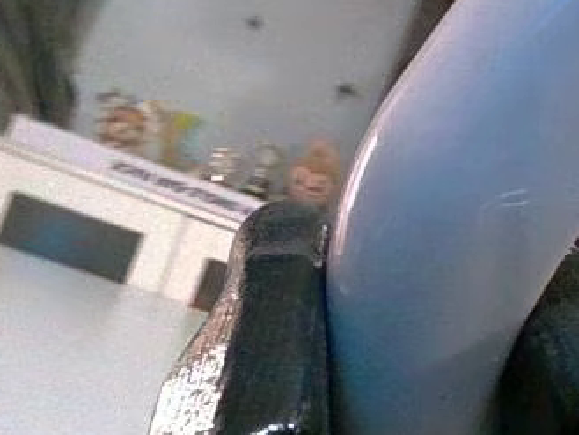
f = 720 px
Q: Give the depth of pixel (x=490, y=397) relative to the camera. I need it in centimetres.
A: 7.0 cm
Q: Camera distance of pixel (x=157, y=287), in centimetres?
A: 107.4 cm
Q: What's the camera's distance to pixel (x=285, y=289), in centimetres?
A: 6.7 cm
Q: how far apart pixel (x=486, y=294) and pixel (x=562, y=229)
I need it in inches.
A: 0.4 in
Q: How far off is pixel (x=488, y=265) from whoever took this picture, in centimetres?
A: 6.3 cm
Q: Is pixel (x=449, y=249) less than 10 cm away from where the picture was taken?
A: yep
